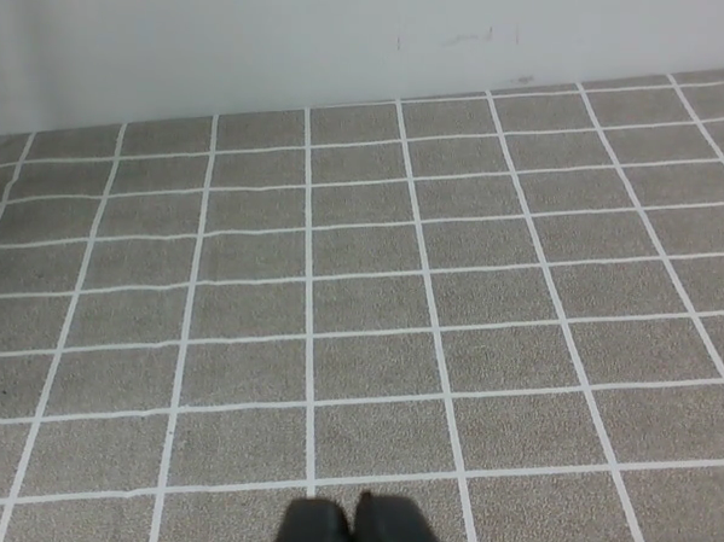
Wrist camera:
**does pixel (x=56, y=74) sit further than 30 centimeters away from the lens
[A] No
[B] Yes**
[B]

**How far away does pixel (x=94, y=33) sit from the point where this was shot?
[A] 85.2 centimeters
[B] 56.1 centimeters
[C] 129.5 centimeters
[D] 36.9 centimeters**
[B]

**Find the depth of pixel (x=656, y=267).
[A] 71.0 centimeters
[B] 45.3 centimeters
[C] 18.4 centimeters
[D] 28.9 centimeters**
[B]

